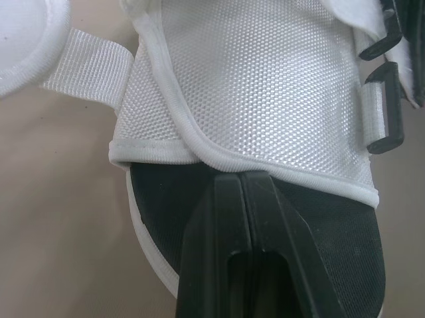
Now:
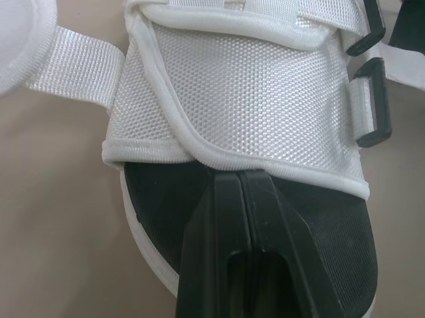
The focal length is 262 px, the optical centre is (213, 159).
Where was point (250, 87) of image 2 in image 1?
[258, 90]
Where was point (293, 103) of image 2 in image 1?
[301, 106]
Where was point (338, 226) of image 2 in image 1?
[348, 232]
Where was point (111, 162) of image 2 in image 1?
[118, 162]
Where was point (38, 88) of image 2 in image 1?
[47, 86]
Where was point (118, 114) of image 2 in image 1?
[125, 115]
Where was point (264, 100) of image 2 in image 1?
[272, 103]
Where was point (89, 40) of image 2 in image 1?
[99, 40]
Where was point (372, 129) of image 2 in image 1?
[384, 135]
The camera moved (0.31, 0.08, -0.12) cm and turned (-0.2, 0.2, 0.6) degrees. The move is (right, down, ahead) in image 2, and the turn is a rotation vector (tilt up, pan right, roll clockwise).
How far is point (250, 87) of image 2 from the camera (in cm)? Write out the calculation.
Same point in image 1: (258, 90)
Lens distortion: small
Corrected for the turn = (258, 90) rotated by (0.2, -0.2, -0.6) degrees = (256, 89)
Shift in x = 256 - 250 = 6 px, too small to triangulate
Estimated depth ≈ 9.4 cm
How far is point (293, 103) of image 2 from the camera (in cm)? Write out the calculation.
Same point in image 1: (301, 106)
Lens distortion: small
Corrected for the turn = (301, 106) rotated by (0.2, -0.2, -0.6) degrees = (299, 104)
Shift in x = 299 - 293 = 6 px, too small to triangulate
Estimated depth ≈ 9.9 cm
